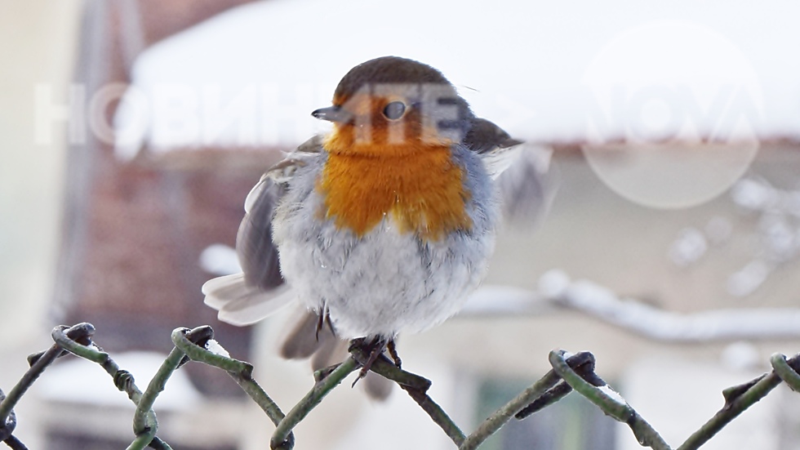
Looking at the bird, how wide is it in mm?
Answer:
64 mm
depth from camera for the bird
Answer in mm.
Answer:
362 mm
